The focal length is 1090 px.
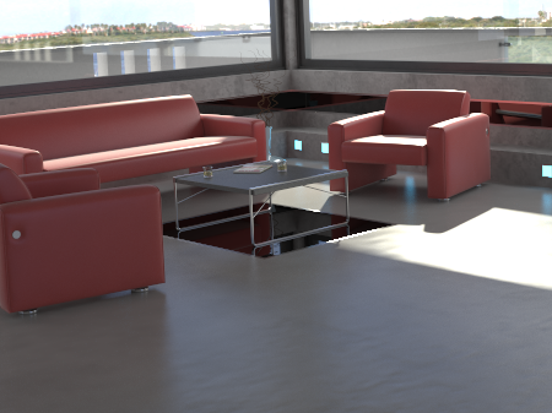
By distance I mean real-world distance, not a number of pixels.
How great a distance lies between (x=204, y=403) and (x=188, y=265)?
263 centimetres

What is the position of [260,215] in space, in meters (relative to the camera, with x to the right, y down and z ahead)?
(-0.13, 0.07, 9.23)

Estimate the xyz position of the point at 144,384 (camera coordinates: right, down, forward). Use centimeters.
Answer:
(-63, 85, 533)

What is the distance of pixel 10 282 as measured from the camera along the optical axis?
21.2 feet

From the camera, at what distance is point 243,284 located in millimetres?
7038

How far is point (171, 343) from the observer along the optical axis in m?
5.92

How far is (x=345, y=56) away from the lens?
12310 mm

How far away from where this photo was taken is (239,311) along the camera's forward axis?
645 cm

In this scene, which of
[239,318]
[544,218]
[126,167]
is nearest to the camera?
[239,318]

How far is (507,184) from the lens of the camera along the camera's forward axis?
10123 millimetres

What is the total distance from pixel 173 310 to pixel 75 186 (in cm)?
156

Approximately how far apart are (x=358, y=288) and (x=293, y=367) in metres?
1.45

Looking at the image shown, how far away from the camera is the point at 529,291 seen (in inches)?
260

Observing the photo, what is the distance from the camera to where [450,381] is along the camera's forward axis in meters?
5.17

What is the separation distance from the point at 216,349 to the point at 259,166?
3432mm

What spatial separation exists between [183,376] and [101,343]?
2.51 feet

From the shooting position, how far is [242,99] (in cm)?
1230

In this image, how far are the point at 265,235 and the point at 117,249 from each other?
188 centimetres

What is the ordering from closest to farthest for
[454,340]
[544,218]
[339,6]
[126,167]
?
[454,340], [544,218], [126,167], [339,6]

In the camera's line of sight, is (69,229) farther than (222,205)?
No

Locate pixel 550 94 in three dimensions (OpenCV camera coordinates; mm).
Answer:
(2581, -1049, 10140)

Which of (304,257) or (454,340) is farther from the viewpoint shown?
(304,257)

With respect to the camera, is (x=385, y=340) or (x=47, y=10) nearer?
(x=385, y=340)
